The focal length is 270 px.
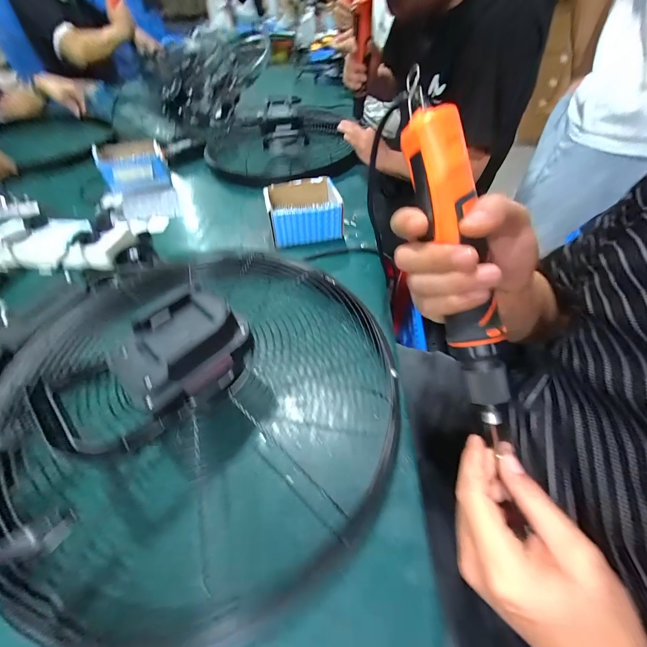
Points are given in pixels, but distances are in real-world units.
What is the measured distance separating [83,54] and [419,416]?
2.024 metres

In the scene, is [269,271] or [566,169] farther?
[566,169]

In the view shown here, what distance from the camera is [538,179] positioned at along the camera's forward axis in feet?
2.317

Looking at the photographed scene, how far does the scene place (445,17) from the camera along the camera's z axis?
51.2 cm

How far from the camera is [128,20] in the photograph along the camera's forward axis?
4.396 ft

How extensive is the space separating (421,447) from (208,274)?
0.440 meters

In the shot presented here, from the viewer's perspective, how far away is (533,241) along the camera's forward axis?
0.202 metres

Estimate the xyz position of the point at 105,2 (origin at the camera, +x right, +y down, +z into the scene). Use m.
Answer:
(-1.107, -1.631, 1.391)

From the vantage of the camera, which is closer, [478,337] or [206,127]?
[478,337]

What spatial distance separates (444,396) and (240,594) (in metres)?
0.366

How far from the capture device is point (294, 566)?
0.242 meters

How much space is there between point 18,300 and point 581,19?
123.4cm

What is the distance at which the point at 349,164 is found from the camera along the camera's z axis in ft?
2.366

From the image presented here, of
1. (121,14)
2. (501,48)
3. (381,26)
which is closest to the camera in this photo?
(501,48)

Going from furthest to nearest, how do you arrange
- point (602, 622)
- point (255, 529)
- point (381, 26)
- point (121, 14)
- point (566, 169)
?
point (121, 14) → point (381, 26) → point (566, 169) → point (255, 529) → point (602, 622)

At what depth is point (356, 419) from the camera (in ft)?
1.070

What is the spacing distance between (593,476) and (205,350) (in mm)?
354

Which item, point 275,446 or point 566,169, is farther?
point 566,169

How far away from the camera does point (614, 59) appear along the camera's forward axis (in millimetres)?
541

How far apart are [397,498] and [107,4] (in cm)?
243.7

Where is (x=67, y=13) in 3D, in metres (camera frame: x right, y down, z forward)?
(-1.155, -1.400, 1.236)

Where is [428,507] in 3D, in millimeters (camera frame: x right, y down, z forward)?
(151, 265, 395)

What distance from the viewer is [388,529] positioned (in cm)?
26.1
